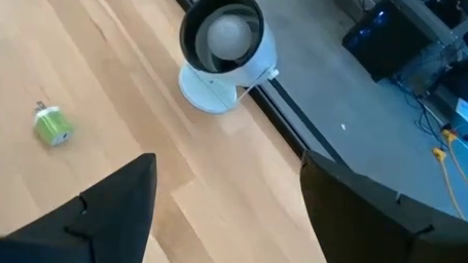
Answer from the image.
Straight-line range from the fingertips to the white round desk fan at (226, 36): 13 in.
